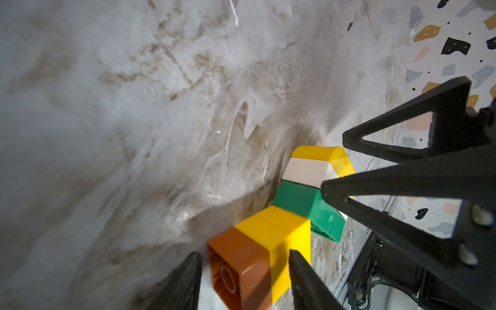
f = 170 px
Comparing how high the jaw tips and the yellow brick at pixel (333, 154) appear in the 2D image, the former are lower.
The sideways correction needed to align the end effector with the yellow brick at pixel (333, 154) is 65 mm to the right.
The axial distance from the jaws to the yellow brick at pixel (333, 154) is 55 mm.
